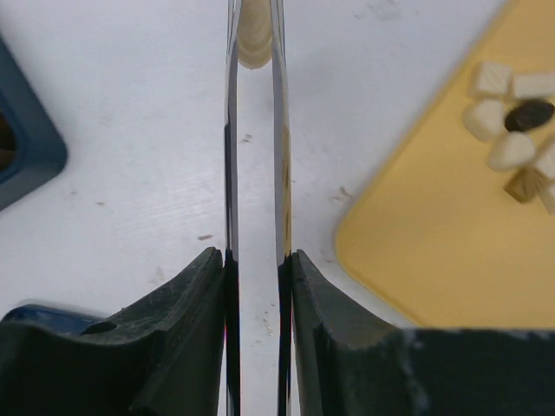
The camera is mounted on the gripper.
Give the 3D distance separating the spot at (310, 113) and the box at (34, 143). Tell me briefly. I'd say 21.9 cm.
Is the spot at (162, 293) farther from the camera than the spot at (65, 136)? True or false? false
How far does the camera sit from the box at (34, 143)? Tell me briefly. Depth: 27.9 cm.
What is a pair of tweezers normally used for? Tweezers are used to grip and pick up small objects.
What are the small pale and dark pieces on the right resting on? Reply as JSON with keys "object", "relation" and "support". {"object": "small pale and dark pieces", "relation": "on", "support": "yellow-orange tray"}
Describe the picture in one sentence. A blurry close-up of long metal tweezer-like jaws with black tips over a white speckled surface, with a yellow-orange tray of small pale and dark pieces on the right and dark blue objects on the left.
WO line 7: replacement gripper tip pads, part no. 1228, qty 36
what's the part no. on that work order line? Part no. 1228
